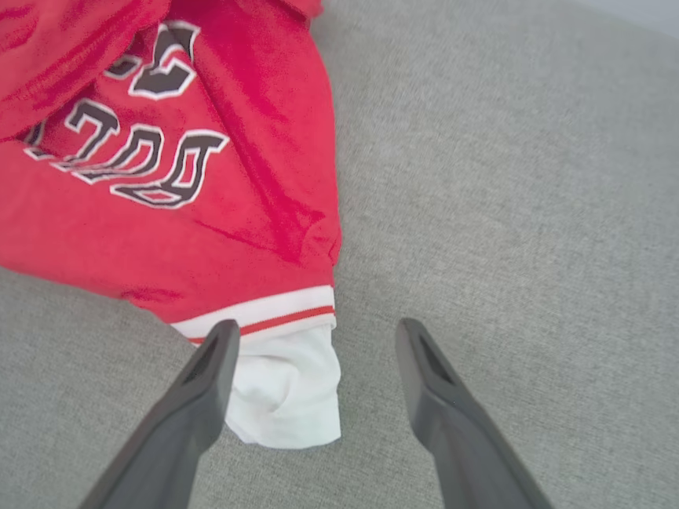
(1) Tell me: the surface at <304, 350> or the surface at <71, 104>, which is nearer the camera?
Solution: The nearer to the camera, of the surface at <304, 350> and the surface at <71, 104>, is the surface at <304, 350>.
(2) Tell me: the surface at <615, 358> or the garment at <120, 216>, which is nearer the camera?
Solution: The nearer to the camera, of the surface at <615, 358> and the garment at <120, 216>, is the garment at <120, 216>.
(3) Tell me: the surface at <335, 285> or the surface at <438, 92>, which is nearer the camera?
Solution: The nearer to the camera, of the surface at <335, 285> and the surface at <438, 92>, is the surface at <335, 285>.
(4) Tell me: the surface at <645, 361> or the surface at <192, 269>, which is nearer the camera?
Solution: The nearer to the camera, of the surface at <645, 361> and the surface at <192, 269>, is the surface at <192, 269>.
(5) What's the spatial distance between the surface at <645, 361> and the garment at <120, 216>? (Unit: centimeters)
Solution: The vector from the surface at <645, 361> to the garment at <120, 216> has a length of 28.9 cm.
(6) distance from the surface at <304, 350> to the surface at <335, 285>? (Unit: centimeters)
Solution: The segment joining the surface at <304, 350> and the surface at <335, 285> has a length of 4.5 cm.
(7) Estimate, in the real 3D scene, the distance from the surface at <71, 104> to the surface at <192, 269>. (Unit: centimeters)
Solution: The distance of the surface at <71, 104> from the surface at <192, 269> is about 12.8 cm.
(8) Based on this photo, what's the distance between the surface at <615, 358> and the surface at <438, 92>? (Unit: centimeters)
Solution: distance from the surface at <615, 358> to the surface at <438, 92> is roughly 18.5 cm
